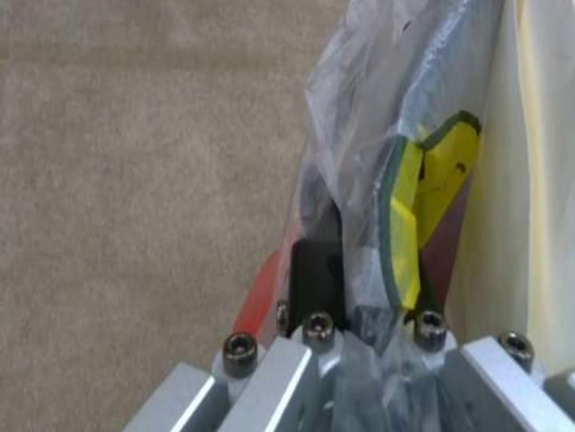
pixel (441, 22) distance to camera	12.5 centimetres.
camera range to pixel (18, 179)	53.1 centimetres.
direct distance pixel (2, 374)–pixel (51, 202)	17.1 centimetres.
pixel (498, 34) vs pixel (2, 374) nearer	Pixel (498, 34).
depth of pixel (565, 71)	12.1 centimetres.
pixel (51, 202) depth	52.3 centimetres.
